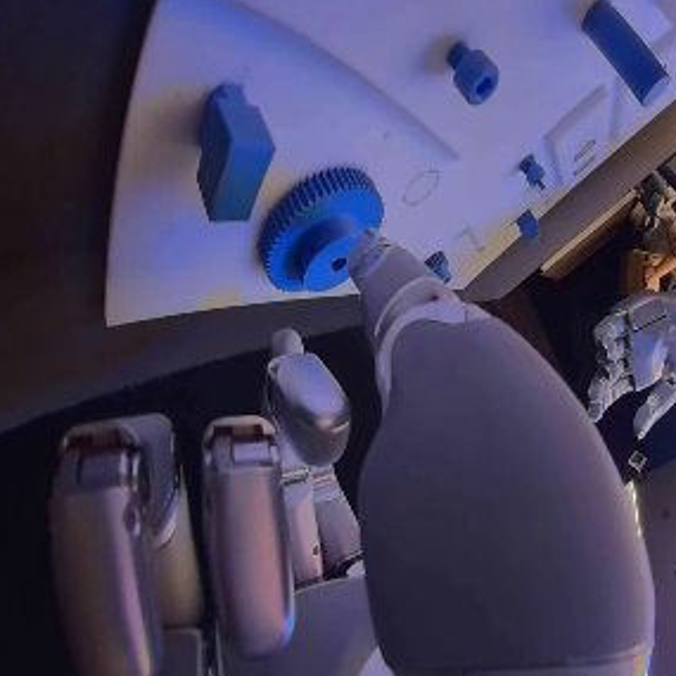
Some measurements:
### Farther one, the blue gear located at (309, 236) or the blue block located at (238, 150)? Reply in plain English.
Given the blue gear located at (309, 236) and the blue block located at (238, 150), the farther one from the lens is the blue gear.

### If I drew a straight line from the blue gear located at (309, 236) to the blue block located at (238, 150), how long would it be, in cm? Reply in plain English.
Between the blue gear located at (309, 236) and the blue block located at (238, 150), the distance is 6.6 cm.

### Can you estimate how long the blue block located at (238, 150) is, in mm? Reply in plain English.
The object referred to as the blue block located at (238, 150) is roughly 32 mm long.

